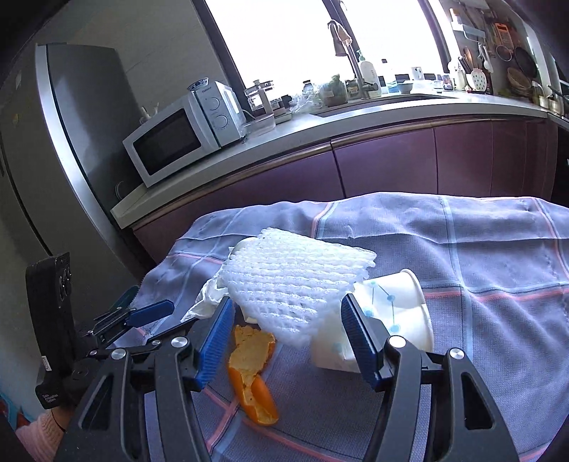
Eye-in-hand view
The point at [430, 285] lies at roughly 16.2cm from the camera.
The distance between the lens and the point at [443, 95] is 63.7cm.
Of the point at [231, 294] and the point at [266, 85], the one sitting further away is the point at [266, 85].
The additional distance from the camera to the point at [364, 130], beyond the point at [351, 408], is 38.4cm.
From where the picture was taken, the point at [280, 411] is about 13.1cm away.
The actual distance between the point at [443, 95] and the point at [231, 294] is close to 118.5cm.
